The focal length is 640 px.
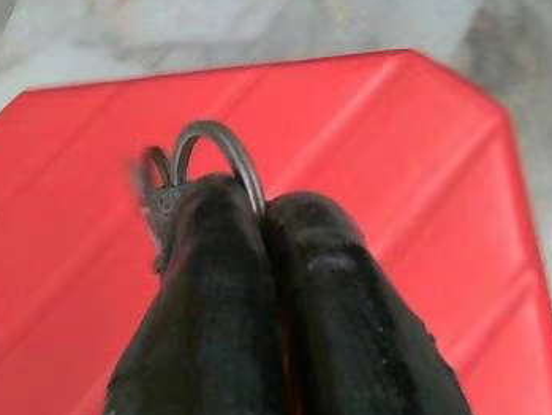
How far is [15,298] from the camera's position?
26.8cm

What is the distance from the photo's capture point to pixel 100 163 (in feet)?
0.93

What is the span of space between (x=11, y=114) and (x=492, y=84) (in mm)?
618

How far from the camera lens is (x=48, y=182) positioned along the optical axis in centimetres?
28.3

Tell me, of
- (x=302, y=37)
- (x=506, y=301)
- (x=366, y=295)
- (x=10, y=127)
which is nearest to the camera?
(x=366, y=295)

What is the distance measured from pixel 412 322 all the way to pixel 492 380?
19.8 cm

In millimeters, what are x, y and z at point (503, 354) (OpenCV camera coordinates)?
(86, 55, 250)

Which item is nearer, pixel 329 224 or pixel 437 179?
pixel 329 224

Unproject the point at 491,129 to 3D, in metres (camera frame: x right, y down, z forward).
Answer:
(0.092, -0.034, 0.281)

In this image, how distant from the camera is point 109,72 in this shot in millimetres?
800

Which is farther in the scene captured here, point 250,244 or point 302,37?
point 302,37

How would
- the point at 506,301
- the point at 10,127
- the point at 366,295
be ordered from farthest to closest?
1. the point at 10,127
2. the point at 506,301
3. the point at 366,295

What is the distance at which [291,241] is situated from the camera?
78 millimetres

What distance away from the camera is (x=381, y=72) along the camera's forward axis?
0.29 metres

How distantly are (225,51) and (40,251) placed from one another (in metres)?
0.57

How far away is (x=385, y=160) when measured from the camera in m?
0.28

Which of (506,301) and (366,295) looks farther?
(506,301)

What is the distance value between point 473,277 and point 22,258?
0.625 feet

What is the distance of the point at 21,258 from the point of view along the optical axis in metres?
0.27

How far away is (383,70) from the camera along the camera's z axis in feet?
0.96

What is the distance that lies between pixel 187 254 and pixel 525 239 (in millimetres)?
227

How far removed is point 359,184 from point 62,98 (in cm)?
14.9

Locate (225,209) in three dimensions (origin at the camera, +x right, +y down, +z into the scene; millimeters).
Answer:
(-7, 0, 81)
